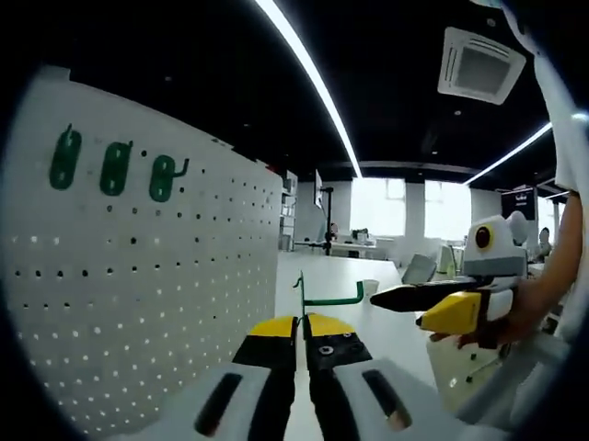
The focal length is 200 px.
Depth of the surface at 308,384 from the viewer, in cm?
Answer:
25.9 cm
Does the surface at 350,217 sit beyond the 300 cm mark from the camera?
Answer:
Yes
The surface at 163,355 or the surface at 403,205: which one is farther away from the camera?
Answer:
The surface at 403,205
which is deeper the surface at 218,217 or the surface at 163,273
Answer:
The surface at 218,217
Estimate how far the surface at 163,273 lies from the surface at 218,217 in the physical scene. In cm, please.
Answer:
9.7 cm
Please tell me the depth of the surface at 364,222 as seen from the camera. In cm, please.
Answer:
519.1 cm
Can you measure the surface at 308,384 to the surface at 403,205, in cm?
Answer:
560.0 cm
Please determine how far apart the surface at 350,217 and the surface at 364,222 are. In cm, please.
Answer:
44.6 cm
